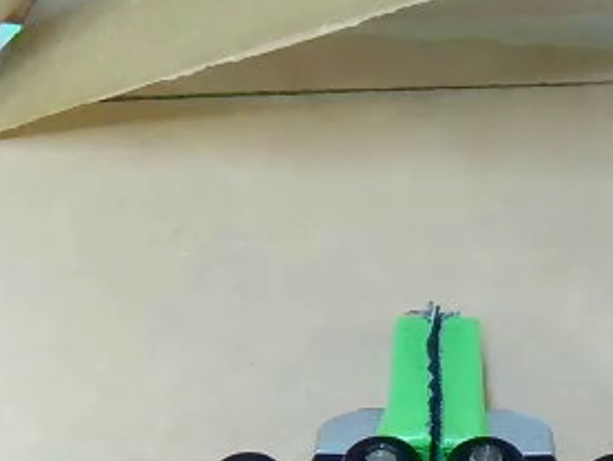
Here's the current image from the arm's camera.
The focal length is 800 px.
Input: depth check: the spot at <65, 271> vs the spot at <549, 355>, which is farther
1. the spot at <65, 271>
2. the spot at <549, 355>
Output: 1
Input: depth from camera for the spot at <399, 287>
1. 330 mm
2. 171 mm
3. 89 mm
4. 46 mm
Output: 2
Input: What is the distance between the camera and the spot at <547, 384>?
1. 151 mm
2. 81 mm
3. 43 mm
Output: 1
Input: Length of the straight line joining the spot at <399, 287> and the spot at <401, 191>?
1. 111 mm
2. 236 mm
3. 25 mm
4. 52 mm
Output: 3
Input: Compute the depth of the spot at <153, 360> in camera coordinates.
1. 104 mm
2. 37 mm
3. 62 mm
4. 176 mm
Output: 4
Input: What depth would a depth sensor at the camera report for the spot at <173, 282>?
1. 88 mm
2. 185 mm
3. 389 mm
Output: 2
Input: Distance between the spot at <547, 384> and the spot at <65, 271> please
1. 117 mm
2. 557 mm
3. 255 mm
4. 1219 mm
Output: 1
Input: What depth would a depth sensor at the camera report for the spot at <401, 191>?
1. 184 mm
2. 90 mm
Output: 1
